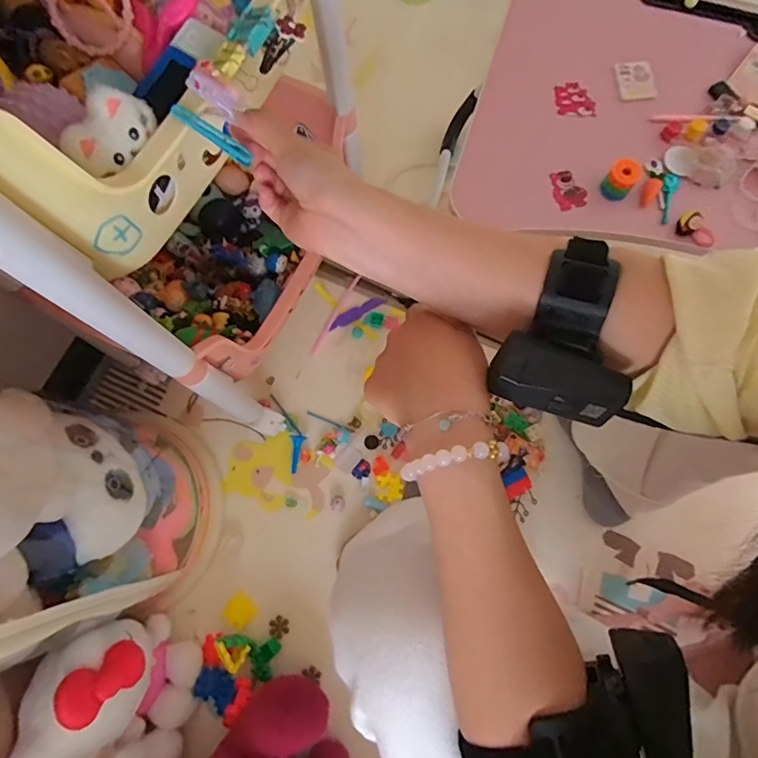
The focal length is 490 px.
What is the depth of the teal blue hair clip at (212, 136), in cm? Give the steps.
Opposite edges: (173, 106), (252, 164)
Real span ~ 6.7 cm
Span in the image = sqrt((252 - 173)**2 + (164 - 106)**2) = 98 px
Depth = focal length * real span / span in the image = 490 * 6.7 / 98 = 33.5 cm
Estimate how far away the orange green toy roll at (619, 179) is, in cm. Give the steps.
Opposite edges: (637, 161), (605, 198)
Real span ~ 5.1 cm
Span in the image = sqrt((637 - 605)**2 + (198 - 161)**2) = 49 px
Depth = focal length * real span / span in the image = 490 * 5.1 / 49 = 51.0 cm
